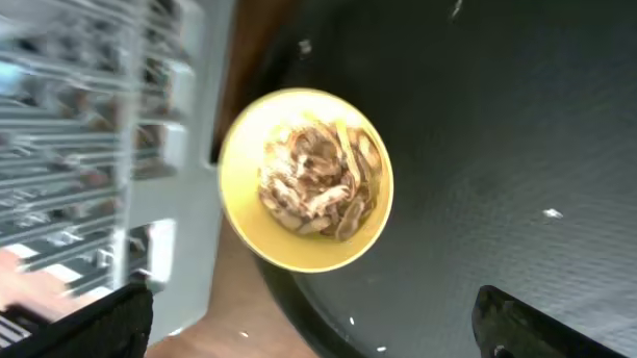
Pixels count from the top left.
Say the depth of the round tray @ 521,116. I need it in centimetres.
The round tray @ 521,116 sits about 22.2 centimetres away.
In this picture, how far from the camera is the bowl @ 305,179? I need it in centimetres.
It's roughly 25.2 centimetres from the lens.
What is the distance between the camera and the spot at pixel 329,163? I need it in centimetres.
I'd estimate 24.6 centimetres.
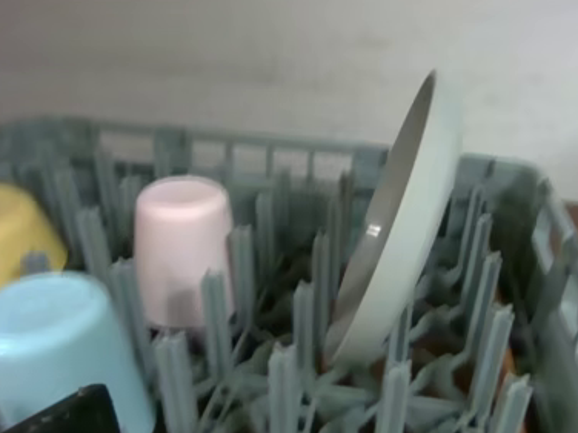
Say the depth of the spot at pixel 82,260. I need it in centimetres.
The spot at pixel 82,260 sits about 44.0 centimetres away.
In this picture, how far from the camera is the spot at pixel 46,195? I need it in centimetres.
It's roughly 52.0 centimetres from the lens.
What is the distance between the camera and the plate @ 401,218? I need it in centimetres.
I'd estimate 21.2 centimetres.
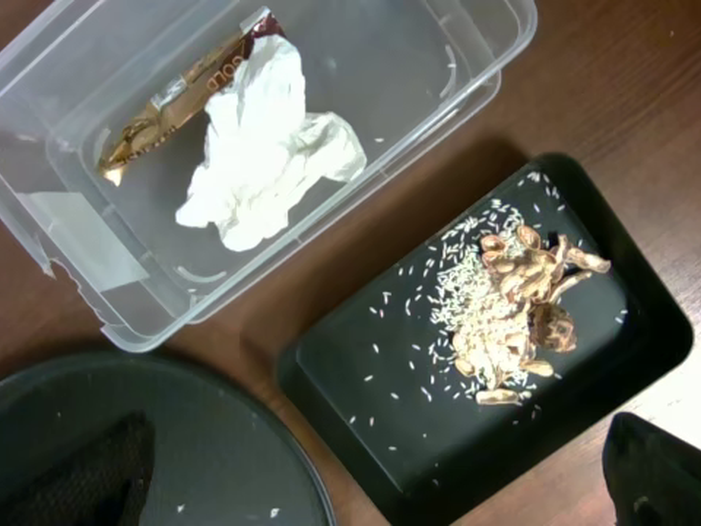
Say the depth of the shallow black tray @ 395,395. I need it in centimetres.
The shallow black tray @ 395,395 sits about 38.8 centimetres away.
In this picture, how far from the camera is the waste scraps @ 519,298? I need it in centimetres.
It's roughly 36.7 centimetres from the lens.
What is the distance between the camera and the spot at pixel 446,164? I need it in centimetres.
I'd estimate 37.0 centimetres.
